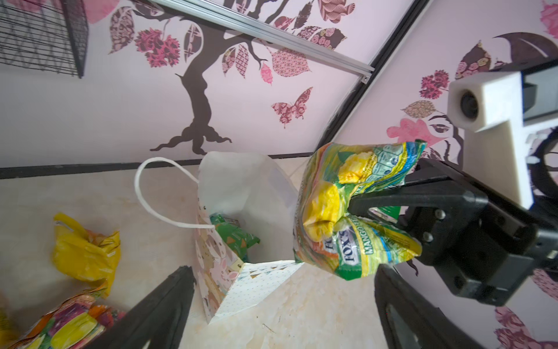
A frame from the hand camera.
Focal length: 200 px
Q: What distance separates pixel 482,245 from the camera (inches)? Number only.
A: 5.4
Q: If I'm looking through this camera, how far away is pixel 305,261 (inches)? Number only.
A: 7.2
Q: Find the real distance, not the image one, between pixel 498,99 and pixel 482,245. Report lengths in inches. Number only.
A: 3.6
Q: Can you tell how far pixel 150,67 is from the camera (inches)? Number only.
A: 17.8
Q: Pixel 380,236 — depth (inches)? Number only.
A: 5.8
